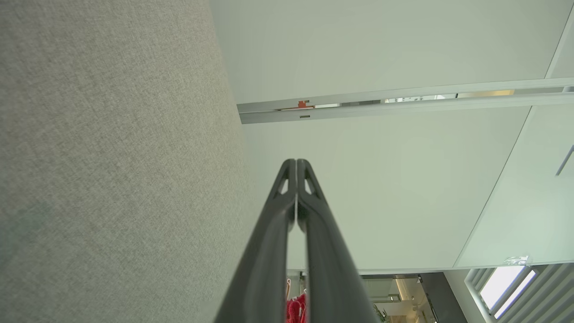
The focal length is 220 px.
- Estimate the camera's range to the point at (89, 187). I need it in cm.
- approx. 14.1 centimeters
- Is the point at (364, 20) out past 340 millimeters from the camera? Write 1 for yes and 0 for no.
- 1
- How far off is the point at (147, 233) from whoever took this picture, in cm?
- approx. 18.5 centimeters
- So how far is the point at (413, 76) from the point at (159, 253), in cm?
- approx. 75.0 centimeters
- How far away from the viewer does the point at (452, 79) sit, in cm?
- approx. 64.5 centimeters
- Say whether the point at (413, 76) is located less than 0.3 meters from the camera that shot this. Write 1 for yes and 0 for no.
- 0
